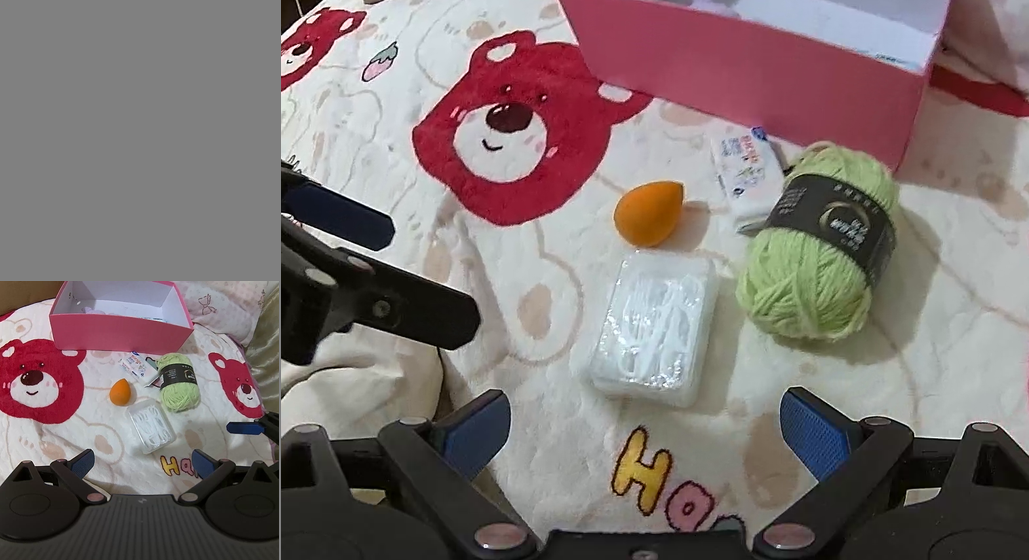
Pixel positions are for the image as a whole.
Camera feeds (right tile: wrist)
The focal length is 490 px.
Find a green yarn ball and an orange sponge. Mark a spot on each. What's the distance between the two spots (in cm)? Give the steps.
Green yarn ball: at (819, 251), depth ≈ 23.4 cm
Orange sponge: at (649, 210), depth ≈ 31.3 cm
Difference across the image ≈ 9.1 cm
Depth difference = 31.3 - 23.4 = 7.9 cm
Total distance = √(difference across the image² + depth difference²) = √(9.1² + 7.9²) = 12.1 cm
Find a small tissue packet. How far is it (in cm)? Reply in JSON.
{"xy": [745, 174], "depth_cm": 32.5}
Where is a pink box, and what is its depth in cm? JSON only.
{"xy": [745, 74], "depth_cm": 31.0}
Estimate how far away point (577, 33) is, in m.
0.372
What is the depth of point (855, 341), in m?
0.270
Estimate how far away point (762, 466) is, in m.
0.249
